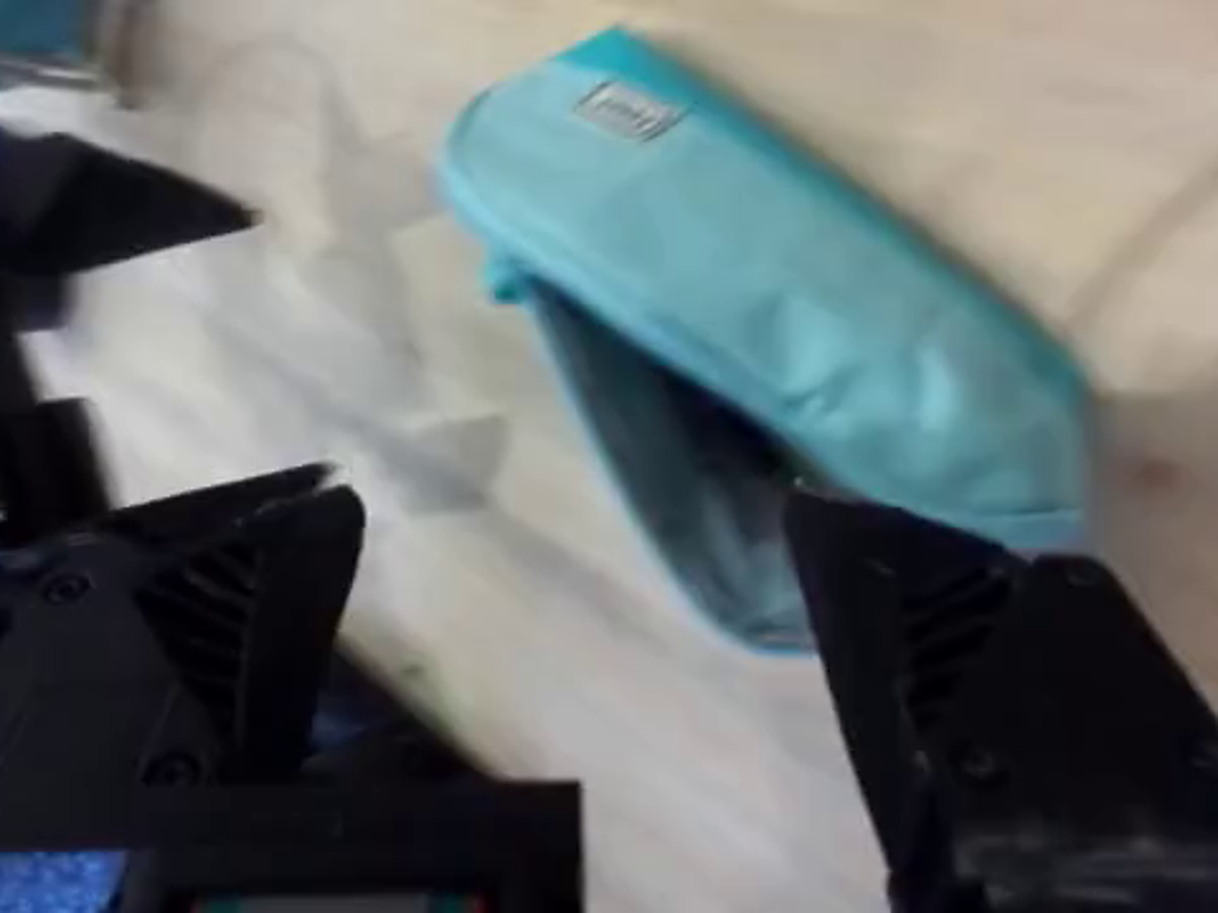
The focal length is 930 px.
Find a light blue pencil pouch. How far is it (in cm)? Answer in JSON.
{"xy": [785, 353], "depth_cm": 25.2}
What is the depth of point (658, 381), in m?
0.310
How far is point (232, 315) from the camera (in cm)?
55.9
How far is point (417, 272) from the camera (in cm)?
45.2
